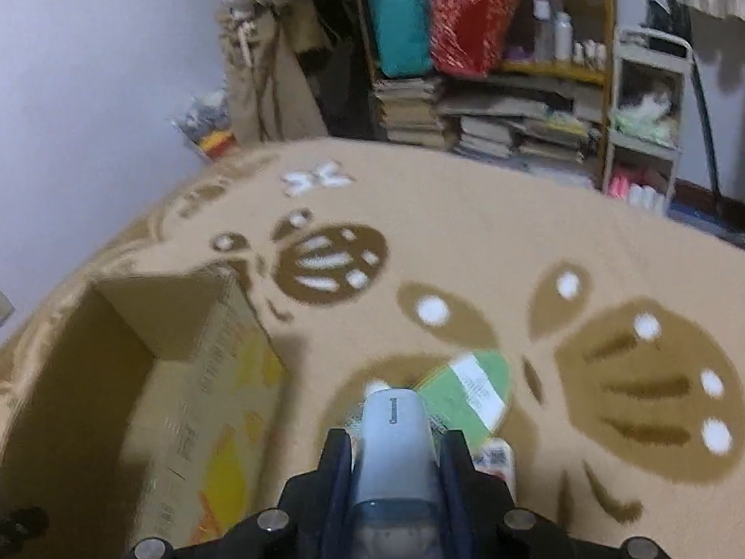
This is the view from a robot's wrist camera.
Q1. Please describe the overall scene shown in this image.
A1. The image shows a beige cloth with brown and white butterfly motifs, with an open cardboard box on the left and a dark gripper at the bottom edge. A green item with a white band lies on the cloth just beyond the gripper. In the background are shelves holding stacks of papers or books and bottles, together with a narrow, light-coloured rack and some hanging fabric.

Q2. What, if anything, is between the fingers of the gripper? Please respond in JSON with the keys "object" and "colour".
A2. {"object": "smooth, rounded item with small dark lettering", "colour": "pale blue-white"}

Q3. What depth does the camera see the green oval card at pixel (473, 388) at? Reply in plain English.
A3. The camera is 0.267 m from the green oval card at pixel (473, 388).

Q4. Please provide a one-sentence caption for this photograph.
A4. A robotic gripper is positioned above a bed-like surface covered with a butterfly-patterned beige cloth, beside an open cardboard box.

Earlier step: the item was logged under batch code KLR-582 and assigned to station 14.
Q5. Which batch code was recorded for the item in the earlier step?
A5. The recorded batch code was KLR-582.

